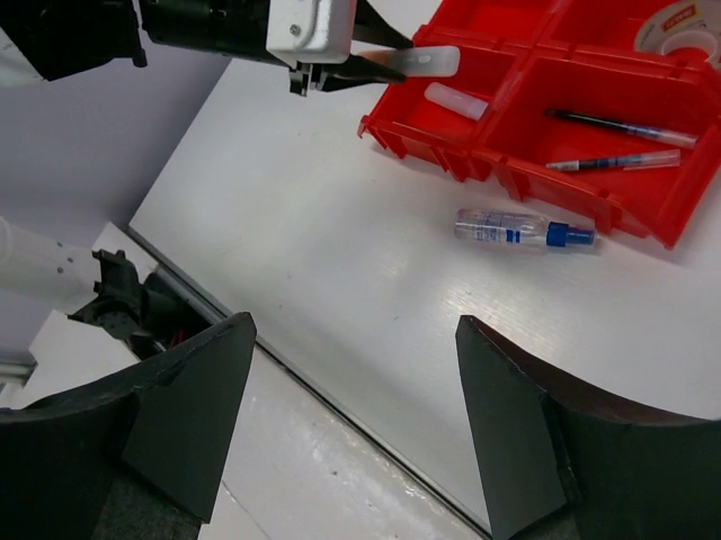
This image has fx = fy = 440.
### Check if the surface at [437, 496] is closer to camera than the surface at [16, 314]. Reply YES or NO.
YES.

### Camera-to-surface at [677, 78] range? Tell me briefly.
I'd estimate 33.9 cm.

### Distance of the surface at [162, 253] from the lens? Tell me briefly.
70.4 cm from the camera.

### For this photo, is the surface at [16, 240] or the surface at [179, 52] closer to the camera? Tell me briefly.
The surface at [16, 240] is the nearer one.

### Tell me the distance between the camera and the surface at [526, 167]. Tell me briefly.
37.5 cm or so.

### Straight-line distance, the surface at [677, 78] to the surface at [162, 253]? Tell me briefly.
approx 68.9 cm

